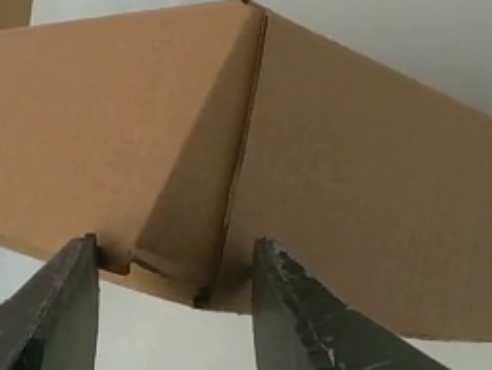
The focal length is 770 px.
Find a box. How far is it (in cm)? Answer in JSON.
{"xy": [38, 130], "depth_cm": 18.9}
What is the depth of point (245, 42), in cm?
15.2
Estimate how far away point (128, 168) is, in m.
0.154
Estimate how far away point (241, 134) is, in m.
0.151
